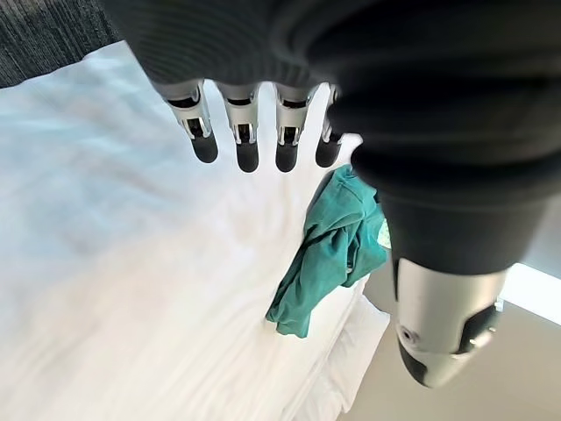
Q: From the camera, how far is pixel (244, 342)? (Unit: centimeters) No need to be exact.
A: 44 centimeters
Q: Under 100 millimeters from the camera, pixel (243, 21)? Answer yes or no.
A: Yes
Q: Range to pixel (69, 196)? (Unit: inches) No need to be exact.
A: 7 inches
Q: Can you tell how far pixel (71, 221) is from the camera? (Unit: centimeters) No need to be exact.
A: 19 centimeters
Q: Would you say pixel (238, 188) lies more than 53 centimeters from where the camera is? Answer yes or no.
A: No
